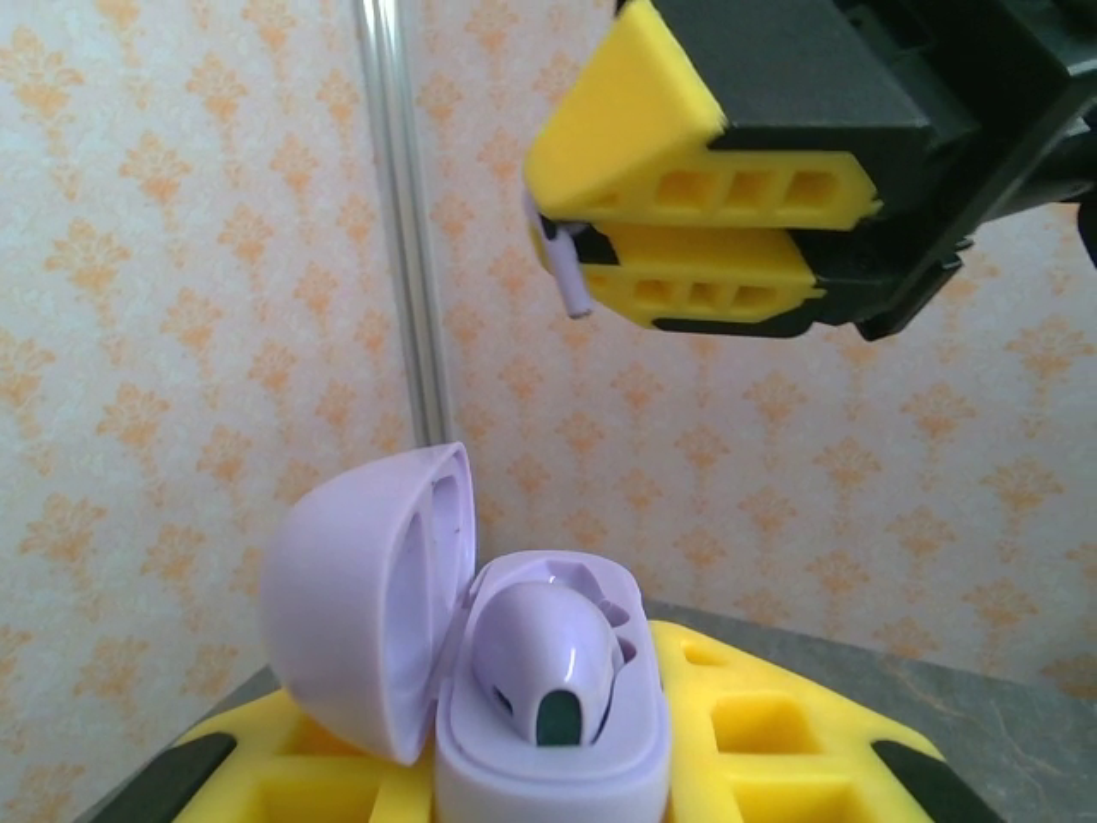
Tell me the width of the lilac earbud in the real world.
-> 1.3 cm
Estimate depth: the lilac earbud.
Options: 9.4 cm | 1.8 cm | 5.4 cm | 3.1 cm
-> 5.4 cm
